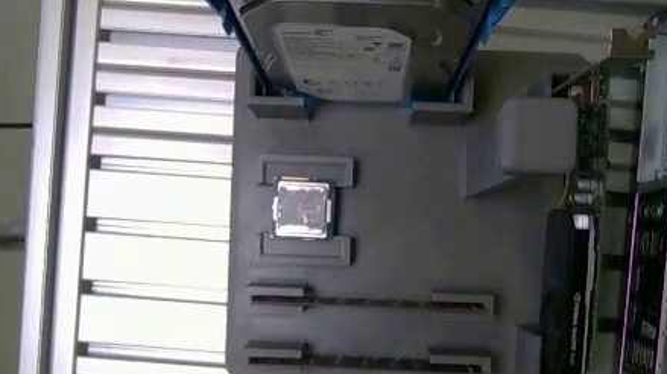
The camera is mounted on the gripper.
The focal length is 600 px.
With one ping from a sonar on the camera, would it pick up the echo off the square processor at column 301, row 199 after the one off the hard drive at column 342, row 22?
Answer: Yes
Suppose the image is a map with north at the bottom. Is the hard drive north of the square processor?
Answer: No
